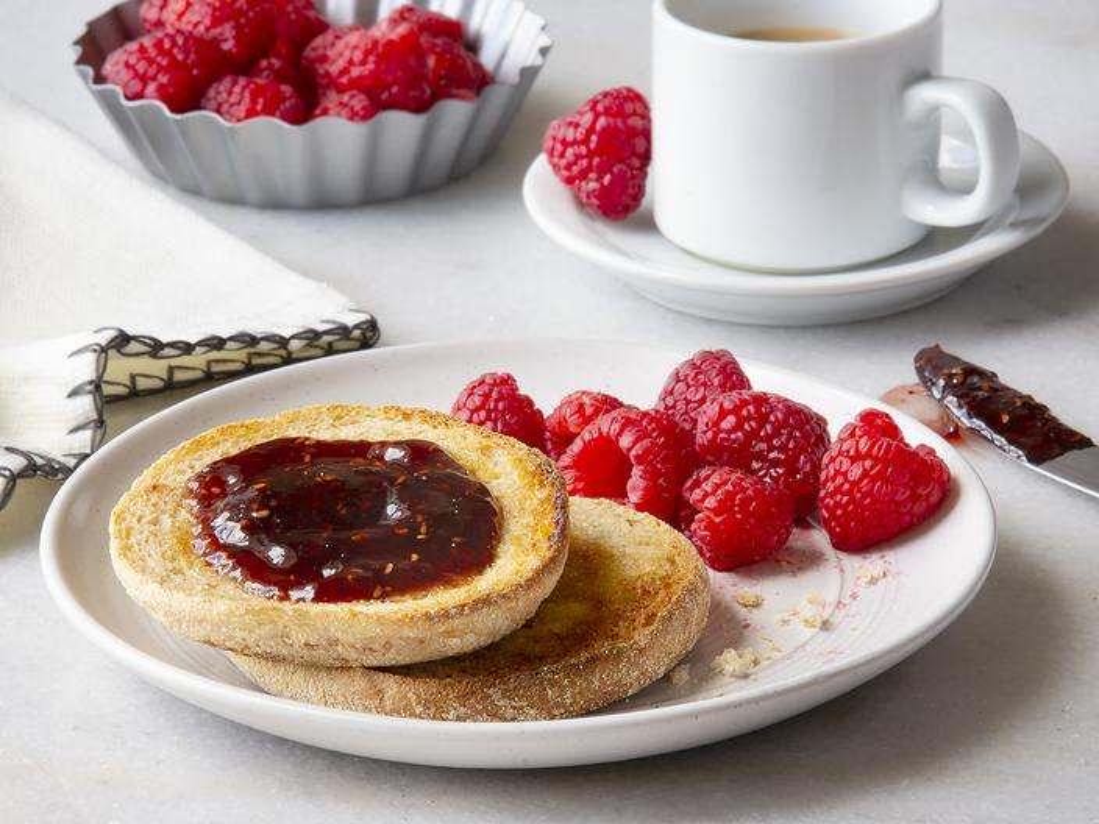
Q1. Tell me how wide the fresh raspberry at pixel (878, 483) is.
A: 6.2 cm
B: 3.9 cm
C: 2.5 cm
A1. C

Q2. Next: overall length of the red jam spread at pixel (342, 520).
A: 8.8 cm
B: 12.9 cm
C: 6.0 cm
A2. C

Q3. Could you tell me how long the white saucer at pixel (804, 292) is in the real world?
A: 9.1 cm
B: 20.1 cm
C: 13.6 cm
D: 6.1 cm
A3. C

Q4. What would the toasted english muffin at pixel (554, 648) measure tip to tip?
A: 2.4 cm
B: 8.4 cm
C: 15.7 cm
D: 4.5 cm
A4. B

